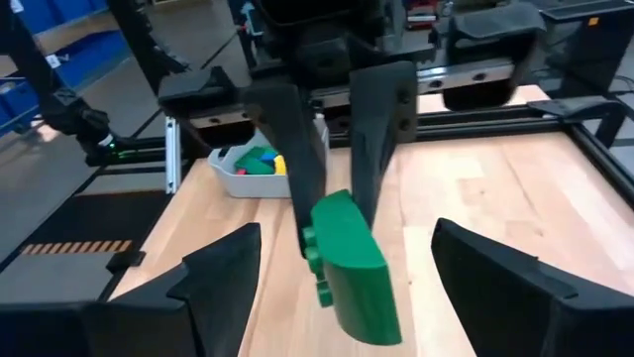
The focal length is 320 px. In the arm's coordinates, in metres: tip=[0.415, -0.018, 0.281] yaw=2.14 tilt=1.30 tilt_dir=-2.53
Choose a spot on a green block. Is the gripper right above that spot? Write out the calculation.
Green block: at (355, 288)
Where the gripper would land: (350, 236)
Offset right in the image ≈ 0.000 m
Offset up in the image ≈ -0.019 m
Image right, in the arm's axes = (cos(yaw), sin(yaw)) = (cos(2.14), sin(2.14)) = (-0.539, 0.842)
Image up, in the arm's axes = (-sin(yaw), cos(yaw)) = (-0.842, -0.539)
Move = offset right × image right + offset up × image up = 0.000 × (-0.539, 0.842) + (-0.019) × (-0.842, -0.539) = (0.016, 0.010) m
New position = tip + move = (0.415, -0.018) + (0.016, 0.010) = (0.431, -0.008) m
Distance to move = √(0.016² + 0.010²) = 0.019 m
Lined up (within 0.02 m)? 0.019 < 0.02, so yes
